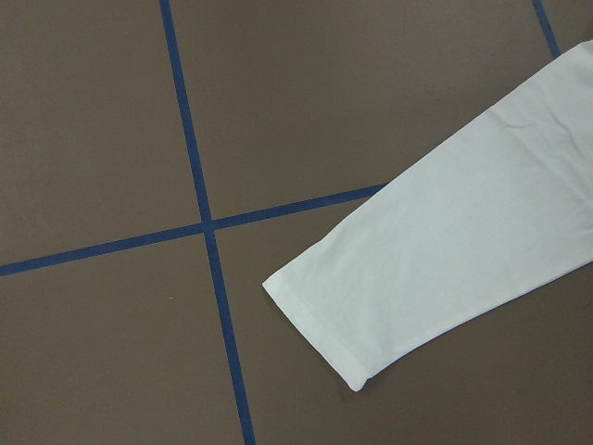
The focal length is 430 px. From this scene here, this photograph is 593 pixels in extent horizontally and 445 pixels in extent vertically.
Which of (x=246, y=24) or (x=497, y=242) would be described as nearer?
(x=497, y=242)

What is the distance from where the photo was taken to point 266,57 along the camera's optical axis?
449mm

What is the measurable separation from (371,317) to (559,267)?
0.191 m

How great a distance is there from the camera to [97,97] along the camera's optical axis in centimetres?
43.4

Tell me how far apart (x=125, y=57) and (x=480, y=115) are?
370 mm

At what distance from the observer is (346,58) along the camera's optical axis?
45.2 cm

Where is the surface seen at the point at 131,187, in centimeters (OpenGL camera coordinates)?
(-16.1, 3.6, -41.9)

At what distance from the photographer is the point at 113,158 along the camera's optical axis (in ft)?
1.389

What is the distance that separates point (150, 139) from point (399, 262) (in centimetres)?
27.3

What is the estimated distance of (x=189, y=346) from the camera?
1.292ft

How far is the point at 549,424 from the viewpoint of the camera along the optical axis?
39.2cm

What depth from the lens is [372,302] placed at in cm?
40.5

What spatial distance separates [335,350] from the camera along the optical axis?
15.59 inches

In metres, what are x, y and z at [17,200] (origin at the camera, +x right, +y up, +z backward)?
(-0.269, 0.023, -0.413)

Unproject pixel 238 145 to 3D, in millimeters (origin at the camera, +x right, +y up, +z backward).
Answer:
(-58, 80, -430)

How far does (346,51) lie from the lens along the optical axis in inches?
17.84

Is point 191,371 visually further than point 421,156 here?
No

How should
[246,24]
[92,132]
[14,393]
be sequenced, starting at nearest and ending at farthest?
[14,393] → [92,132] → [246,24]

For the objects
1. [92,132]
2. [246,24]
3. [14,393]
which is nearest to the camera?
[14,393]

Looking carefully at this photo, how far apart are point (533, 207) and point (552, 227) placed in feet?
0.089

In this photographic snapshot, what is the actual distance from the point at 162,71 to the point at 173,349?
0.276 metres

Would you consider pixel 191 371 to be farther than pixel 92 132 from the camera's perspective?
No

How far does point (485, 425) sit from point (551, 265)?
164 millimetres
